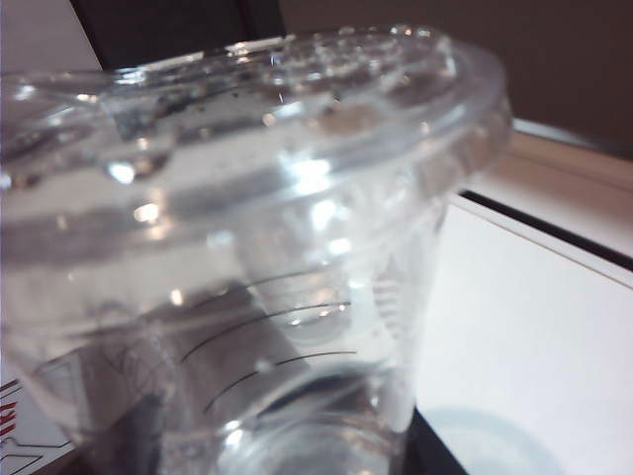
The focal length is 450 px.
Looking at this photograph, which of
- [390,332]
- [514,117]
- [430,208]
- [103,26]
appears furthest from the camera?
[103,26]

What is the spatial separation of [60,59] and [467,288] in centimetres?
265.6

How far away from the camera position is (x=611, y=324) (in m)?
0.283

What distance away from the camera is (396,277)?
1.167 ft

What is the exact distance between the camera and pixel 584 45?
40.6cm

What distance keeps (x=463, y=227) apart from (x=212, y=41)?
3137 mm

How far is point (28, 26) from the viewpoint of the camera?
7.249ft

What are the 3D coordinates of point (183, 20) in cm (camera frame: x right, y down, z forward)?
(-89.6, -139.4, 292.2)

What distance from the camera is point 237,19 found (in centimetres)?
319.4

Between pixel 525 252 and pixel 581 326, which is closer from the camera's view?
pixel 581 326

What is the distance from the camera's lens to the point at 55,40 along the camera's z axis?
2308 millimetres

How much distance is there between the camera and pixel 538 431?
0.777 feet

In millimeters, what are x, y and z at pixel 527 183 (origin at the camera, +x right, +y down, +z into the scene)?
(199, -51, 437)

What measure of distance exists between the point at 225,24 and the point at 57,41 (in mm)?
1170

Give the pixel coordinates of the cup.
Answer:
(268,198)

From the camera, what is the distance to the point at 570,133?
467 millimetres

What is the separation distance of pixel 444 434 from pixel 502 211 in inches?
9.05

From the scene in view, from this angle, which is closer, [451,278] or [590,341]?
[590,341]
